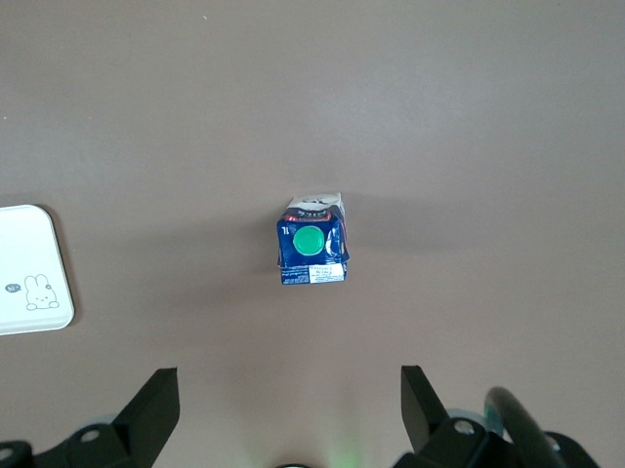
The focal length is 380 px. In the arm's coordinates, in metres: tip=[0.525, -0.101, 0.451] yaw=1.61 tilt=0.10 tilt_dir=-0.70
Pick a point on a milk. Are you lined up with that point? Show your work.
Milk: at (312, 249)
Where the gripper would land: (317, 247)
Offset right in the image: about -0.005 m
Offset up in the image: about -0.002 m
Image right, in the arm's axes = (cos(yaw), sin(yaw)) = (cos(1.61), sin(1.61)) = (-0.039, 0.999)
Image up, in the arm's axes = (-sin(yaw), cos(yaw)) = (-0.999, -0.039)
Move = offset right * image right + offset up * image up = -0.005 * (-0.039, 0.999) + (-0.002) * (-0.999, -0.039) = (0.002, -0.005) m
Goal = tip + move = (0.525, -0.101) + (0.002, -0.005) = (0.527, -0.106) m
Length of the move = sqrt(0.002^2 + (-0.005)^2) = 0.005 m
Lined up (within 0.02 m)? 0.005 < 0.02, so yes
